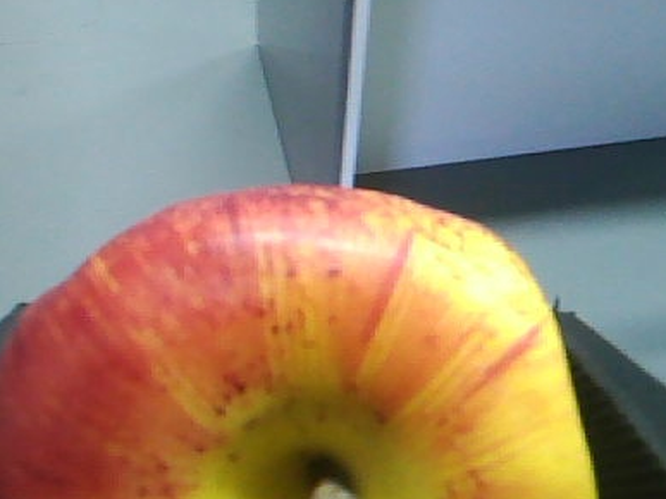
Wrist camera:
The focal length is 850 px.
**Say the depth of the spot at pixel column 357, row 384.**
~0.3 feet

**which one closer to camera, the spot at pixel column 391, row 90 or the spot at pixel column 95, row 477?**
the spot at pixel column 95, row 477

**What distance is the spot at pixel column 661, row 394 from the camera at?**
~0.3 feet

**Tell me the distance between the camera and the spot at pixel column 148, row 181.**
~5.7 feet

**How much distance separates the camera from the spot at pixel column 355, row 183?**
~5.7 feet

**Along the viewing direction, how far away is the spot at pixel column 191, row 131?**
~6.0 feet

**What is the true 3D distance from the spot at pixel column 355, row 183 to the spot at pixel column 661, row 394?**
~5.4 feet

